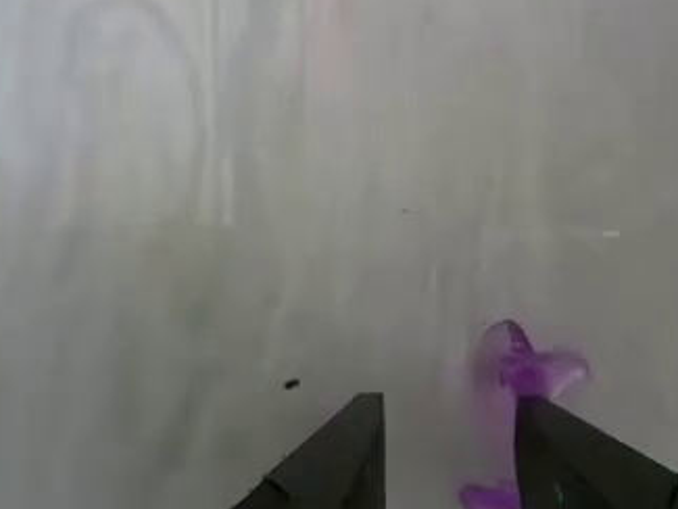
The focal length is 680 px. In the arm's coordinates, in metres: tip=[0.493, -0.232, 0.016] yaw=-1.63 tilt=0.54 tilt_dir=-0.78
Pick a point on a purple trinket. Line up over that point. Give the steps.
Purple trinket: at (512, 376)
Spot straight below the gripper: (429, 418)
Error right in the picture ≈ 0.016 m
Error up in the picture ≈ 0.007 m
Picture right, in the arm's axes = (cos(yaw), sin(yaw)) = (cos(-1.63), sin(-1.63)) = (-0.059, -0.998)
Picture up, in the arm's axes = (-sin(yaw), cos(yaw)) = (0.998, -0.059)
Move = error right · picture right + error up · picture up = 0.016 · (-0.059, -0.998) + 0.007 · (0.998, -0.059) = (0.006, -0.016) m
New position = tip + move = (0.493, -0.232) + (0.006, -0.016) = (0.499, -0.248) m
Distance to move = √(0.006² + (-0.016)²) = 0.017 m
Lined up before moving (within 0.02 m)? 0.017 < 0.02, so yes
